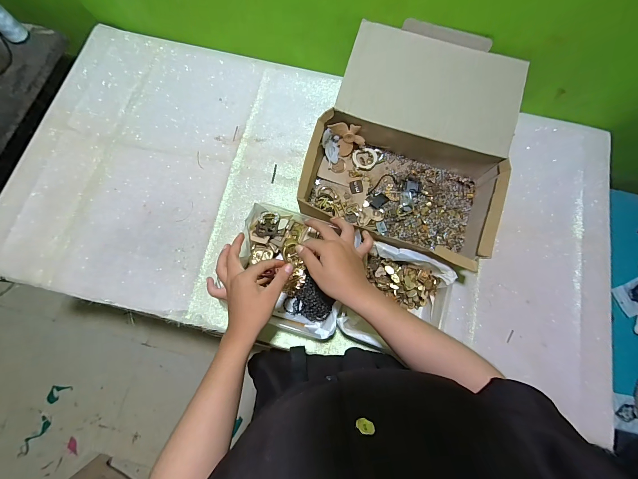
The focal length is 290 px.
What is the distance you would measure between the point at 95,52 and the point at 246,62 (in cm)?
33.6

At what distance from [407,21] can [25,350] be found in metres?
1.74

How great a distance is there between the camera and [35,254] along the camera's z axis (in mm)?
561

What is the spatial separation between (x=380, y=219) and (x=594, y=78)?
1.529 ft

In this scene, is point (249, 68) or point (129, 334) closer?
point (249, 68)

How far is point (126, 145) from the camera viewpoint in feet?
2.05

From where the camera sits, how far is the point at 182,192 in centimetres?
59.8

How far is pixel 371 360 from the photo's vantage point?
43.7 cm

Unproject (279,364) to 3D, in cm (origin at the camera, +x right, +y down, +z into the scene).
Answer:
(-6.0, 19.1, 45.3)

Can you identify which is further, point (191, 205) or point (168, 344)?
point (168, 344)

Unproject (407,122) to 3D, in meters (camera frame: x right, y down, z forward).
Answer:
(0.156, -0.205, 0.515)

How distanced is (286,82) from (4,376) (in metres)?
1.56

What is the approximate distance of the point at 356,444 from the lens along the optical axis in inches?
8.21

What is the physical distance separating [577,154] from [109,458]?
1.70m

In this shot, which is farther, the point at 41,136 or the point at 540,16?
the point at 41,136

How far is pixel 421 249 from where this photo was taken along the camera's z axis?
1.549 feet

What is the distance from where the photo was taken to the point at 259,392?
481 mm

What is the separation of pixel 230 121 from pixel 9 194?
45.6 centimetres

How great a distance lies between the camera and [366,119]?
0.52m

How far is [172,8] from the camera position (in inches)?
23.22

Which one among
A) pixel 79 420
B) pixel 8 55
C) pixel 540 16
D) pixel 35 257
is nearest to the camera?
pixel 540 16

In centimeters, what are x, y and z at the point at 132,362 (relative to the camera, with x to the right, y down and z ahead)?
(-75.3, 49.5, 118.9)

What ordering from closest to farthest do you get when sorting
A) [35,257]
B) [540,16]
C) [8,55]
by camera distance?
[540,16]
[35,257]
[8,55]
